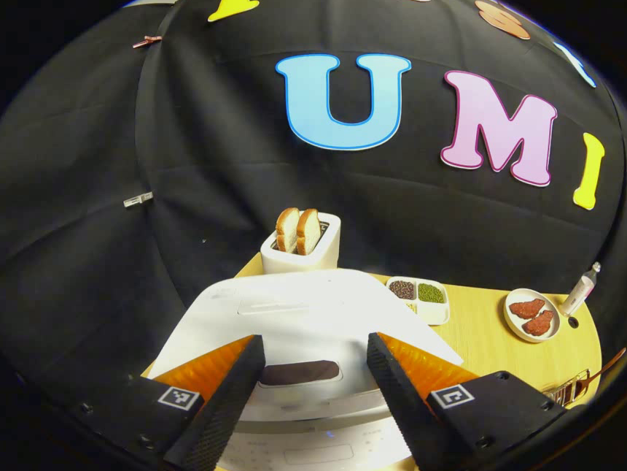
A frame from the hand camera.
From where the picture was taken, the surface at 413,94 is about 41 centimeters away.
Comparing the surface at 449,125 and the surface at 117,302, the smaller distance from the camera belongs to the surface at 449,125.
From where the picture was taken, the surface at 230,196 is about 65 centimeters away.
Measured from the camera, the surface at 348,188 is 57 centimeters away.
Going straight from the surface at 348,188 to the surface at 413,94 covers 32 centimeters.
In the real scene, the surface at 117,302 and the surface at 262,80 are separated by 91 centimeters, point to point.
